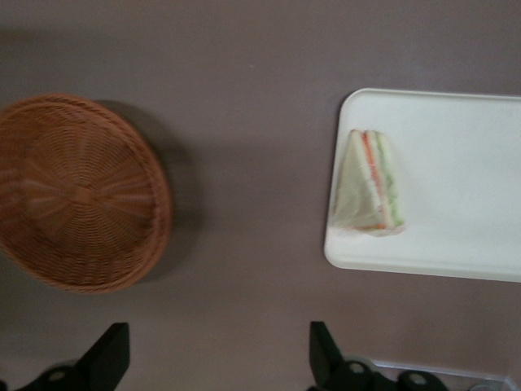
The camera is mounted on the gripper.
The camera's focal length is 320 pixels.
What's the z-distance of the basket from the camera (m)? Answer: 0.483 m.
What's the physical length of the sandwich (m)? Answer: 0.141 m.
Width of the sandwich please. [m] Answer: 0.079 m.
Range to the tray (m)? Answer: 0.481 m.
